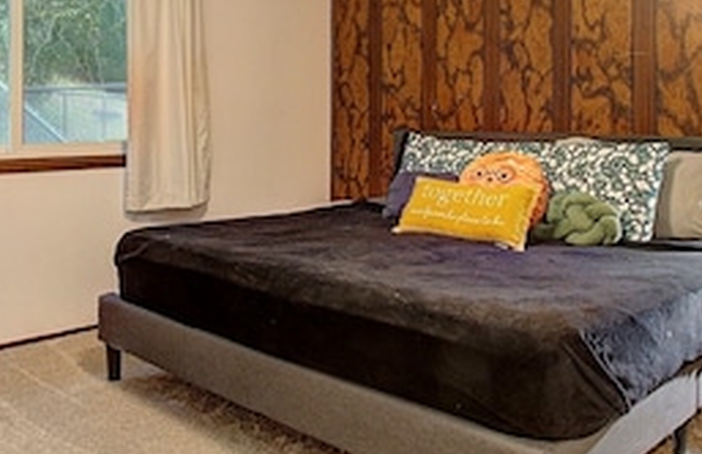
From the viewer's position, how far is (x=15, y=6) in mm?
3437

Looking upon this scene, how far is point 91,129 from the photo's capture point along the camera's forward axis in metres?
3.91

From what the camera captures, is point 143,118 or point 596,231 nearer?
point 596,231

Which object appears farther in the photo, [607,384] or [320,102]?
[320,102]

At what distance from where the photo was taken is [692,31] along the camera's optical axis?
12.2ft

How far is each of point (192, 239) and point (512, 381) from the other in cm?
144

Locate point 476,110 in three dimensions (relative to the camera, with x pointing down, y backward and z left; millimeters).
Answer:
(-691, -4470, -702)

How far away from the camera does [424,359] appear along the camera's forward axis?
2180mm

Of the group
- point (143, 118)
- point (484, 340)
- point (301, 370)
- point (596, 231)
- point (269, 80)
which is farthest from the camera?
point (269, 80)

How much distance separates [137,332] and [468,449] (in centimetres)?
148

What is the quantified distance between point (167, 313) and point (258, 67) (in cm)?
215

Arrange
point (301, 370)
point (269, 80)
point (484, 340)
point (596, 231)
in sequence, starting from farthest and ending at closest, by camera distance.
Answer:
point (269, 80) → point (596, 231) → point (301, 370) → point (484, 340)

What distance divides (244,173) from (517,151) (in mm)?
1734

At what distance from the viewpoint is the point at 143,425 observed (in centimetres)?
285

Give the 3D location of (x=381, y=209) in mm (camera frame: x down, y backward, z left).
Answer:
(-114, -4069, -136)

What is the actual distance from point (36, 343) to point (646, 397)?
106 inches

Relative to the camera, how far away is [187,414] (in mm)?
2958

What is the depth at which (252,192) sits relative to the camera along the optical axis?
4.75 metres

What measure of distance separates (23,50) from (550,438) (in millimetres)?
2913

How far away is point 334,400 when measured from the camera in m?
2.38

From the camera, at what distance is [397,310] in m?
2.25

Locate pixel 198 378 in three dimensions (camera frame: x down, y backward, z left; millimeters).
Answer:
(529, -2810, 565)

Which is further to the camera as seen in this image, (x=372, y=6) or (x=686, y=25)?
(x=372, y=6)
